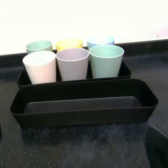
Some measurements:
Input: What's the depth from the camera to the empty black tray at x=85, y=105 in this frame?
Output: The depth is 328 mm.
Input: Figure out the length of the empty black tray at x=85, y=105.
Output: My estimate is 267 mm.
